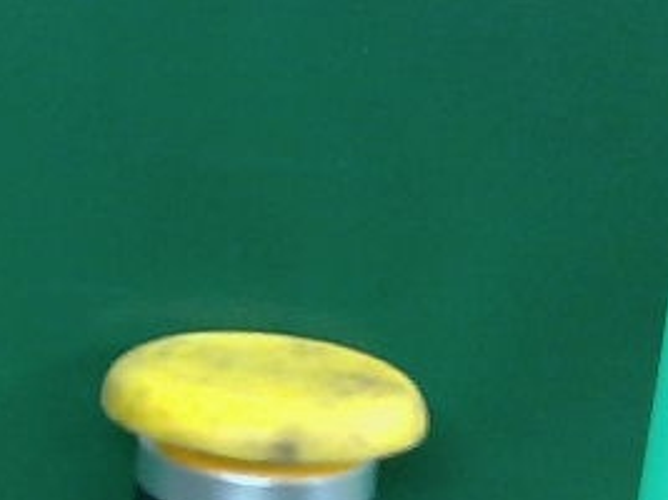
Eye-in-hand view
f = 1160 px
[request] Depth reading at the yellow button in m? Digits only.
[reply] 0.140
